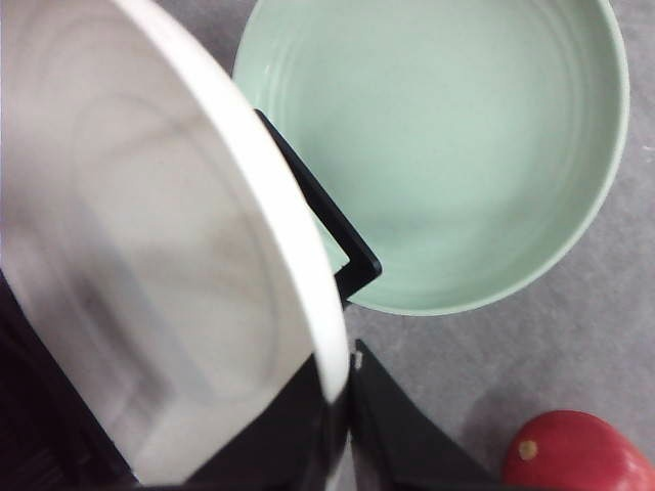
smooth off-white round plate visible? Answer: Yes
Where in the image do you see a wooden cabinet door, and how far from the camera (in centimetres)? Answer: I can't tell, because I don't see any wooden cabinet door.
